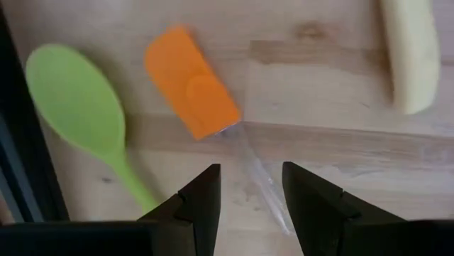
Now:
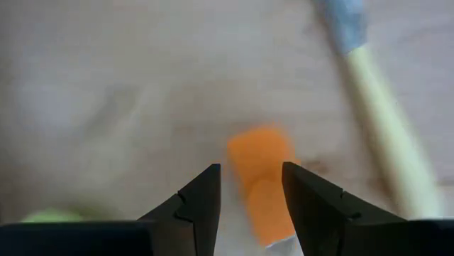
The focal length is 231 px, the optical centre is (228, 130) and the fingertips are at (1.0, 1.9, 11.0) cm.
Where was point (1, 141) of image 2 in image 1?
out of view
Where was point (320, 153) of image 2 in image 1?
[318, 18]
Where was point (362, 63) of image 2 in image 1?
out of view
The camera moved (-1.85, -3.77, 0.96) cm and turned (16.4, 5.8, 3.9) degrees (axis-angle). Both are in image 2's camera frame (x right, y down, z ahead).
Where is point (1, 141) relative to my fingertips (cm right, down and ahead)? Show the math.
Match in image 1: out of view, so can't triangulate
Depth ≈ 10.8 cm
Right of the camera ≈ -10.8 cm
Down from the camera ≈ 0.5 cm
Offset = (right, down, depth) - fingertips = (-10.8, 0.5, 10.8) - (1.0, 1.9, 11.0) = (-11.8, -1.4, -0.2) cm
If I closed now, would that point be between the fingertips? no
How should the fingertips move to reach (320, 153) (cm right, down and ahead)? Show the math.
Match in image 1: (318, 18)
Lens distortion: small
With the camera's turn undone = (318, 18) rotated by (-16.4, -5.8, -3.9) degrees = (281, 89)
Shift in y = 89 - 153 = -64 px
Pixels from centre = 89 - 130 = -41 px
Depth = (focal length · move down - pixels from centre · move ahead) / shift = (231 · (-3.77) - (-41) · 0.96) / (-64) = (-870.87 - (-39.36)) / (-64) = -831.51 / (-64) = 13.0 cm
Right of the camera = (x - centre x) · depth / focal length = (320 - 228) · 13.0 / 231 = 5.2 cm
Down from the camera = (y - centre y) · depth / focal length = (153 - 130) · 13.0 / 231 = 1.3 cm
Offset = (right, down, depth) - fingertips = (5.2, 1.3, 13.0) - (1.0, 1.9, 11.0) = (4.2, -0.6, 2.0) cm
If I closed now, would that point be between the fingertips? no
